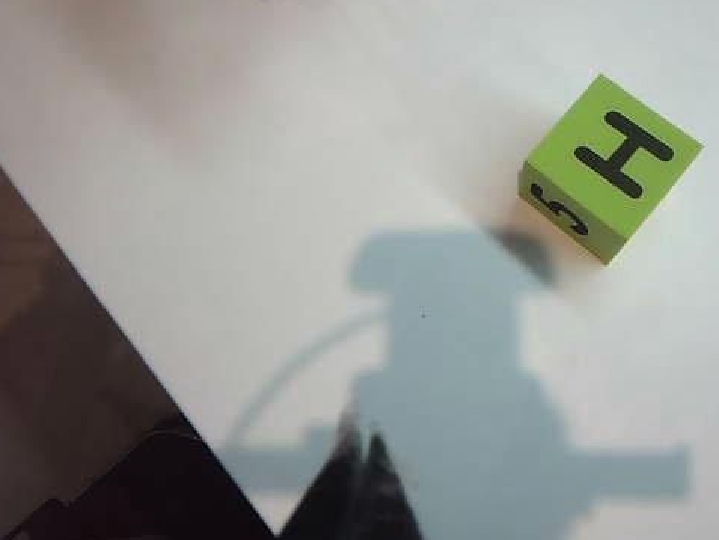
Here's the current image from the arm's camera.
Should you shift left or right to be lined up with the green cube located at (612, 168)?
right
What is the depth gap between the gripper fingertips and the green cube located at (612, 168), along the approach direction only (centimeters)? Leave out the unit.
17.6
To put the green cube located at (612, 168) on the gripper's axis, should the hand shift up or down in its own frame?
down
